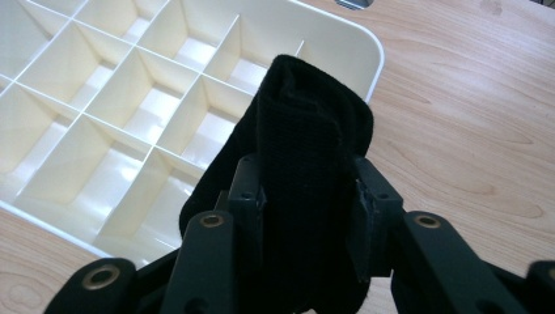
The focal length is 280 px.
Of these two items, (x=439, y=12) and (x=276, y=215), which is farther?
(x=439, y=12)

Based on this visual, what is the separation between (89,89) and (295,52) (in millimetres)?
187

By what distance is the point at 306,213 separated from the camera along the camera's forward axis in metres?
0.082

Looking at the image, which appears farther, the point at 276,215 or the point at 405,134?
the point at 405,134

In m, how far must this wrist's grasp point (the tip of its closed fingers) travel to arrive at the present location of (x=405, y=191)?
0.163

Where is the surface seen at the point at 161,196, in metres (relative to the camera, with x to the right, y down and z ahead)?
(-0.092, 0.031, 0.227)

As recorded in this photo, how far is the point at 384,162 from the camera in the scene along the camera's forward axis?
0.810ft

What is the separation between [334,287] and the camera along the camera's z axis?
0.092 metres

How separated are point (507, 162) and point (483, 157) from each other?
21 mm

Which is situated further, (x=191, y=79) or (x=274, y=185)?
(x=191, y=79)

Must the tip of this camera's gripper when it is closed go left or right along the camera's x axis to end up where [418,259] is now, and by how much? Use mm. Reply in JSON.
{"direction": "right", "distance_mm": 21}

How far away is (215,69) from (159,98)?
0.065 m

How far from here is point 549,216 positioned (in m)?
0.239

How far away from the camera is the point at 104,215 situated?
22.0 cm

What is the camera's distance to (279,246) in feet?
0.279

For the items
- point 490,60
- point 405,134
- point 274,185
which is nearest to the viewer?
point 274,185

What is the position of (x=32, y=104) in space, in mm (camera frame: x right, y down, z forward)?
(-192, -42, 221)

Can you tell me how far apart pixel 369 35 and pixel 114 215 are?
0.671 ft

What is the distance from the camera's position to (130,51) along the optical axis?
0.215 m

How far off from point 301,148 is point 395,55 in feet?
0.844

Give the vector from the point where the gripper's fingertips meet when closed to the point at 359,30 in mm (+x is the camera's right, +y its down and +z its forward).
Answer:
(48, -96, 82)

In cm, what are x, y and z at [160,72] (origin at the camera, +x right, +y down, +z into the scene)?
(-9.7, -7.2, 23.8)

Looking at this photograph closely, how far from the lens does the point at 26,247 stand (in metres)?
0.209

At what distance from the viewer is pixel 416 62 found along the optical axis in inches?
11.20

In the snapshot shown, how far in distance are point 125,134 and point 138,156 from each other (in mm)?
40

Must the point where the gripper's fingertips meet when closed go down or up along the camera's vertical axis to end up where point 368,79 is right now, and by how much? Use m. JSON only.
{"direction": "up", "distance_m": 0.066}

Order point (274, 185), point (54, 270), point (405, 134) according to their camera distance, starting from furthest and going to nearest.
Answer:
point (405, 134), point (54, 270), point (274, 185)
